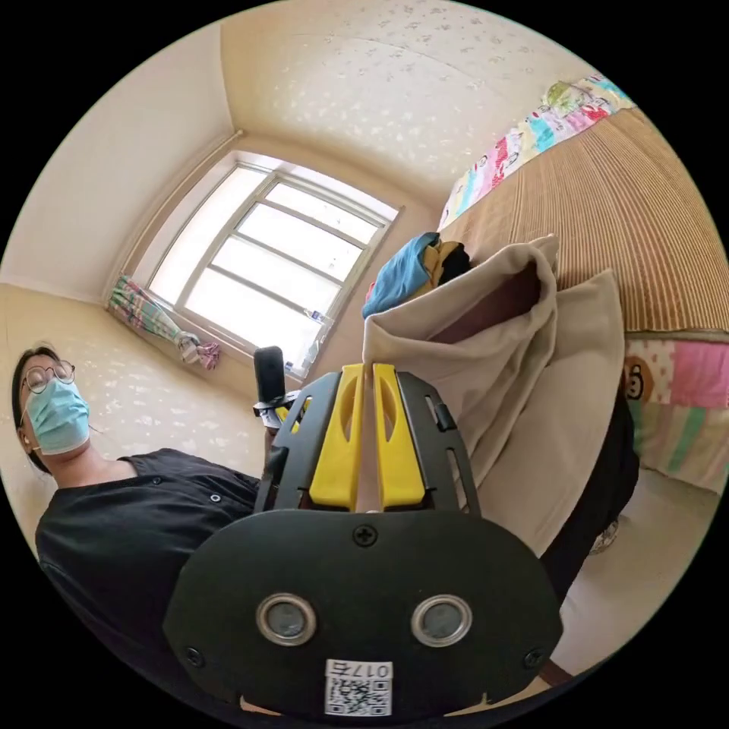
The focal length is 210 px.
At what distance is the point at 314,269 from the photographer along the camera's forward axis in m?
1.741

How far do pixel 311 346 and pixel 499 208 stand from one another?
1552 mm

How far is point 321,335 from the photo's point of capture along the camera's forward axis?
1690mm

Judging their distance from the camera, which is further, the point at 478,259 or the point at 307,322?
the point at 307,322

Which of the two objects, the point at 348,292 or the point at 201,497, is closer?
the point at 201,497

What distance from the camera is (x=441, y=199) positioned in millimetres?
1558

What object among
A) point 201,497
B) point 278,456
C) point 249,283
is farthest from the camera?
point 249,283

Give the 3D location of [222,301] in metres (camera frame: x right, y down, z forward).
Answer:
(-1.282, -0.623, 1.601)

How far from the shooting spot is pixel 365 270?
65.79 inches

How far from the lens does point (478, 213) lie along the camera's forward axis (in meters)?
0.724

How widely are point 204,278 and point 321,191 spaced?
1.461m

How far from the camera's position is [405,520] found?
4.7cm

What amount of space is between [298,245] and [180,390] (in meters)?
1.571

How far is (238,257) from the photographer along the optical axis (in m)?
1.621

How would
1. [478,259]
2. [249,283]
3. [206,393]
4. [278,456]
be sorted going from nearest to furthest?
[278,456], [478,259], [206,393], [249,283]

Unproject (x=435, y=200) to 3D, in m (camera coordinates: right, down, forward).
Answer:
(0.697, -1.660, 1.609)

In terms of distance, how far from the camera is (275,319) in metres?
1.696

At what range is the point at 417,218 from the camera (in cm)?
169.5

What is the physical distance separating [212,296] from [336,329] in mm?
1223

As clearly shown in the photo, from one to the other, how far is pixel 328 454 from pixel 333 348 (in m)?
1.623

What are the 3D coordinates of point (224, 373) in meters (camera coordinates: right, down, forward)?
(-1.099, 0.017, 1.454)

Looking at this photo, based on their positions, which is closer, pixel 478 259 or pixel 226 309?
pixel 478 259

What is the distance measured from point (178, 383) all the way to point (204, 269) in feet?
3.895
